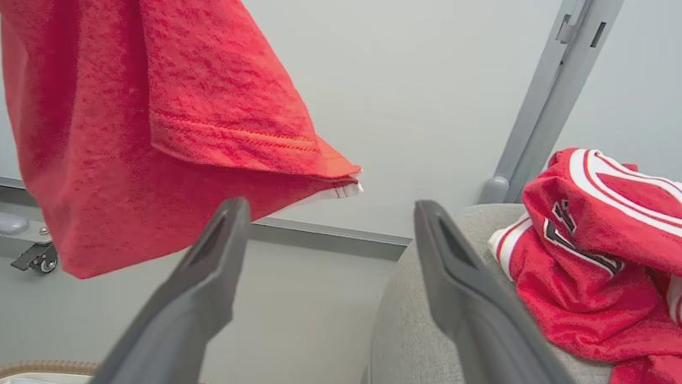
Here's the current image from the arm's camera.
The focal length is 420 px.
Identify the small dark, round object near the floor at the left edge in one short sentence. It is a caster wheel.
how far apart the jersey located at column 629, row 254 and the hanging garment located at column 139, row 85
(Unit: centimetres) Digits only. 29.4
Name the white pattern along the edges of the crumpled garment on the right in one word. Stripes
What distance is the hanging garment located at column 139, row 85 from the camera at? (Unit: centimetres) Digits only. 16.1
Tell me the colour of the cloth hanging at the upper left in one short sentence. The hanging cloth is red.
